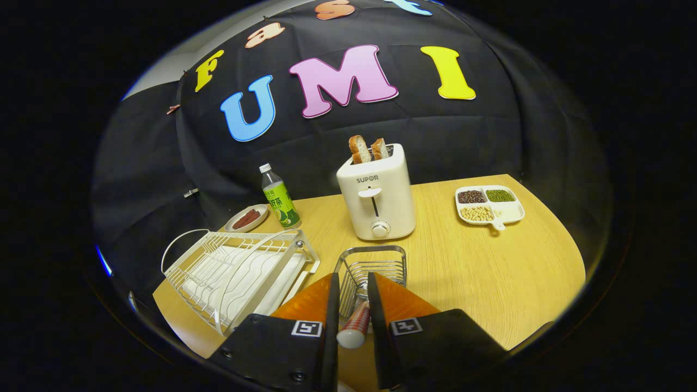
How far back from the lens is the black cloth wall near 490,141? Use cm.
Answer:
48.9 cm
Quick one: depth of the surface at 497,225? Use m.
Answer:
0.244 m
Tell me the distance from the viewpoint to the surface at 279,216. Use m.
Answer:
0.452 m
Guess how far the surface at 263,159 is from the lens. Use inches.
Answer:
27.0 in
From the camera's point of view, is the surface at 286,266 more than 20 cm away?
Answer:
Yes
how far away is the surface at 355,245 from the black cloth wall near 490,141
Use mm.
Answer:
647 mm
